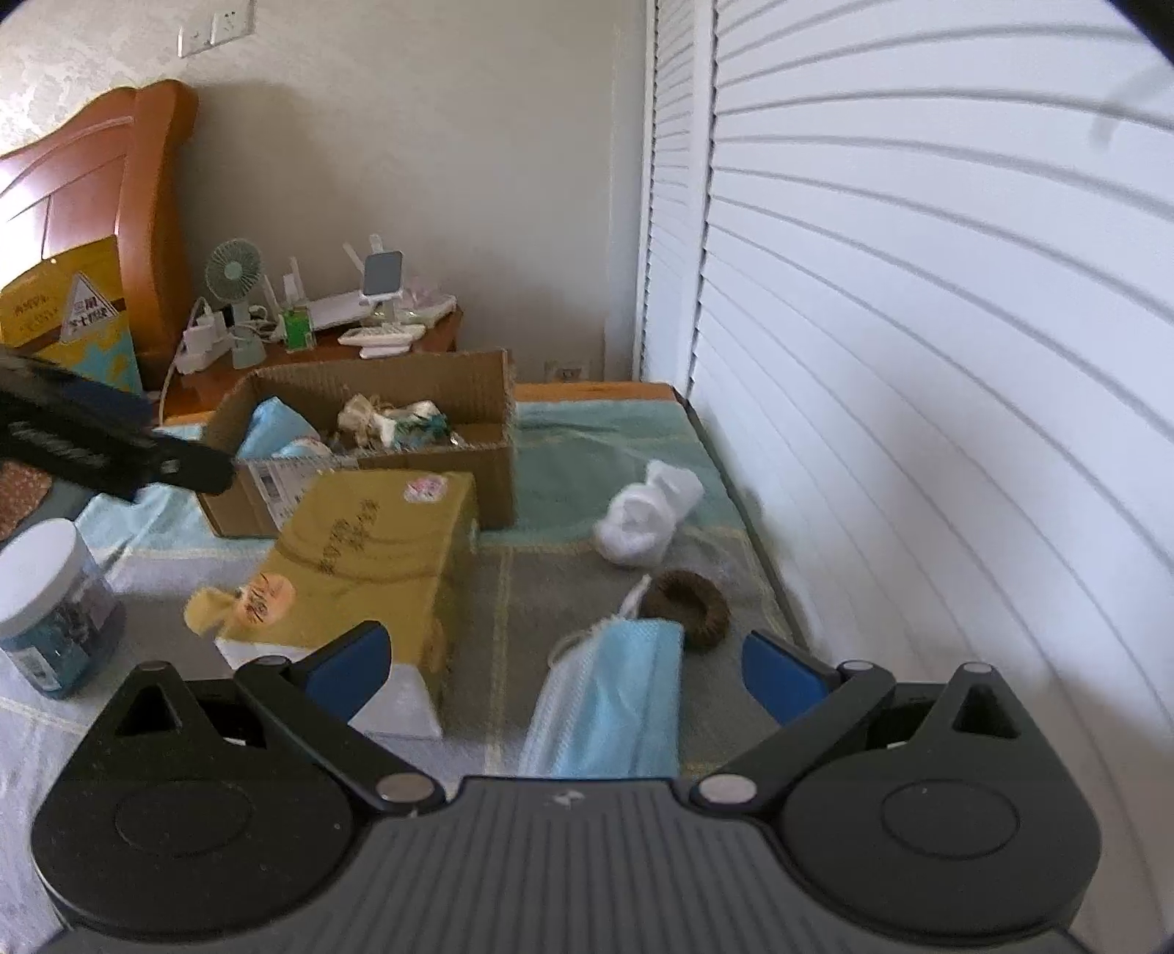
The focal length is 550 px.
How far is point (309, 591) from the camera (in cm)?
21.6
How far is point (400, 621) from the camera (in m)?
0.207
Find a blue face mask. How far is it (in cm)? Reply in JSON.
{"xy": [609, 704], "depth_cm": 20.5}
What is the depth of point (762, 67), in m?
0.256
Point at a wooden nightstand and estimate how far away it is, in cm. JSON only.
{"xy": [193, 395], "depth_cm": 68.8}
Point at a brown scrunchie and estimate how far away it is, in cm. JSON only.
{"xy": [682, 597], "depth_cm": 27.5}
